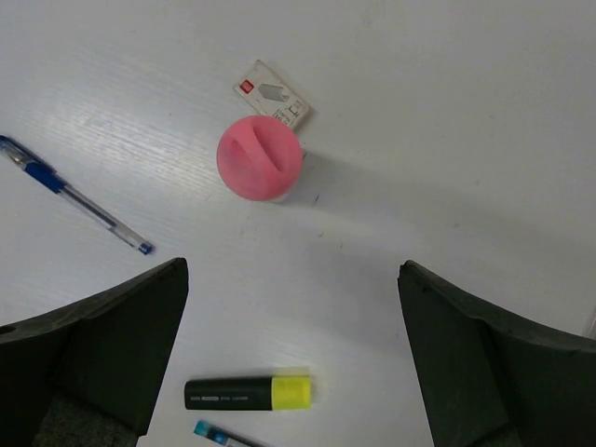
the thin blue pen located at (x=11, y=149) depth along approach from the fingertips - 14.2 cm
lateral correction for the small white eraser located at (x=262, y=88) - left
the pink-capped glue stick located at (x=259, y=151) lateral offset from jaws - left 1.6 cm
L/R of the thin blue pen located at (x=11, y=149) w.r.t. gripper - left
